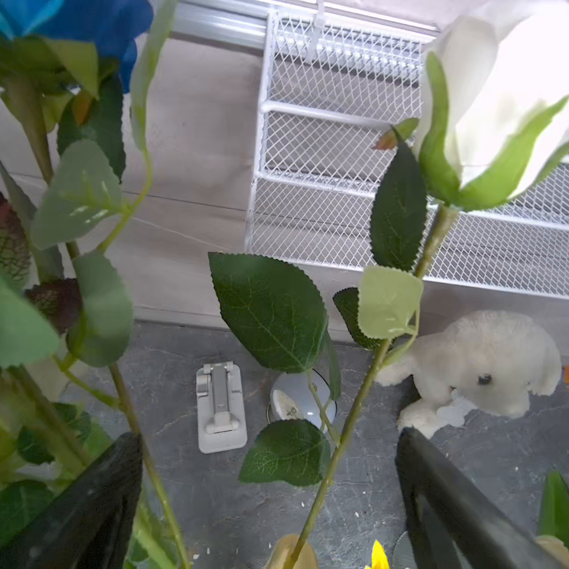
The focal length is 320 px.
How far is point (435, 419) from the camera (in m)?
0.451
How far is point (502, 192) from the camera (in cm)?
10.6
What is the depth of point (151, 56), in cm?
9.3
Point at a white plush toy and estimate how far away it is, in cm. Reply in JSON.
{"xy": [492, 360], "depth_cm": 34.9}
